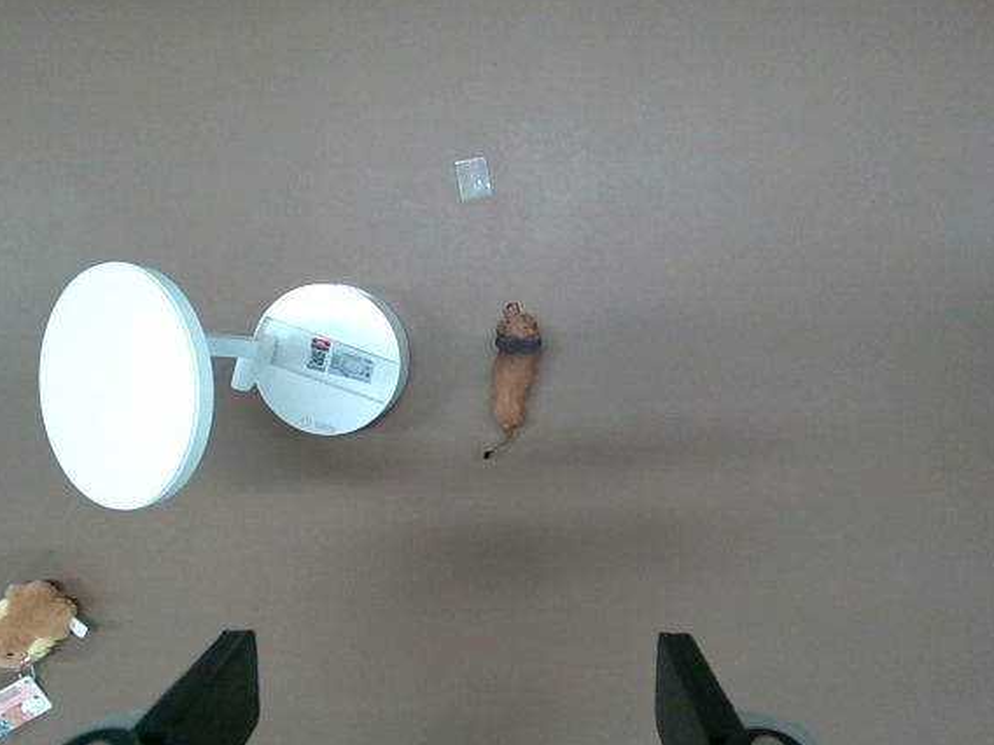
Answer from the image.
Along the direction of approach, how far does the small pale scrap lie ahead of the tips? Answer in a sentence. For the fingertips to be even with the small pale scrap, the arm must advance 0.381 m.
